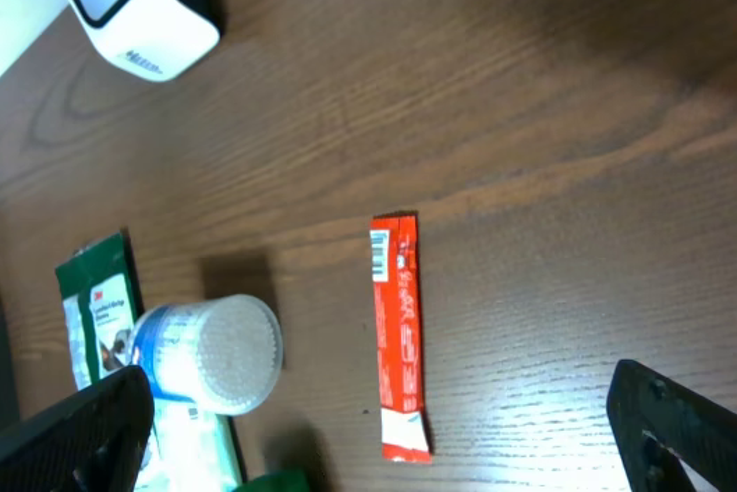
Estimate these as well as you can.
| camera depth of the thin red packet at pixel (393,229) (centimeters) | 28.8 |
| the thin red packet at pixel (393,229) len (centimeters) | 15.9 |
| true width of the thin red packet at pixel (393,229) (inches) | 1.1 |
